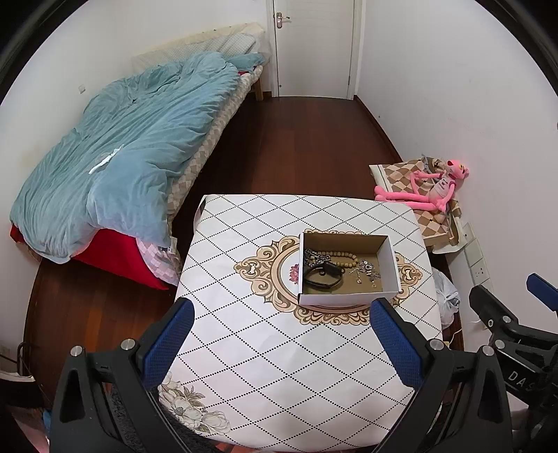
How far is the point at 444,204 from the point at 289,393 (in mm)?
844

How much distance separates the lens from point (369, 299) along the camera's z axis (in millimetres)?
353

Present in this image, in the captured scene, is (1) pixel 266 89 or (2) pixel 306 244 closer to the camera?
(2) pixel 306 244

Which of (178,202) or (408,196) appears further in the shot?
(408,196)

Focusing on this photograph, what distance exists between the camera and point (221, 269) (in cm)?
44.3

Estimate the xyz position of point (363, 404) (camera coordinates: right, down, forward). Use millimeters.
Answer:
(150, 303, 276)

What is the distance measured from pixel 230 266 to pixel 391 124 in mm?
1595

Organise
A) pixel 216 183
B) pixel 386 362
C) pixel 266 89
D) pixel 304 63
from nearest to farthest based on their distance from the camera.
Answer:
pixel 386 362, pixel 216 183, pixel 304 63, pixel 266 89

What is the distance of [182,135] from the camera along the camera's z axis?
60.6cm

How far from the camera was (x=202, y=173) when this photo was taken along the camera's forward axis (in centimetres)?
132.3

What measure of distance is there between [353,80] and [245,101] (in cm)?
124.9

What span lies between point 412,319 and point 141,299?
3.510ft

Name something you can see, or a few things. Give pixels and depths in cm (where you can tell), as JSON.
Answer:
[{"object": "pink plush toy", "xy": [429, 187], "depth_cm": 84.9}, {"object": "blue quilt", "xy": [121, 153], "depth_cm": 44.8}, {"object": "open cardboard box", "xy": [387, 260], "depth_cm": 38.7}, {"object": "black band", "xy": [318, 275]}, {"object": "patterned tablecloth", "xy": [264, 348], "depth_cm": 35.1}, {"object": "dark chain", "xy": [312, 254]}]

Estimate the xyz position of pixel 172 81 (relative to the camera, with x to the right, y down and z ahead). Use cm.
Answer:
(-87.8, -125.9, 122.7)

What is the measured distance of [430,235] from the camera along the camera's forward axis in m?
0.728

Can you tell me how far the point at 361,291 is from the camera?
0.402 m

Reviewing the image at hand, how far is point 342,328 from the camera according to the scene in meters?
0.365

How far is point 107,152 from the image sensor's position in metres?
0.619
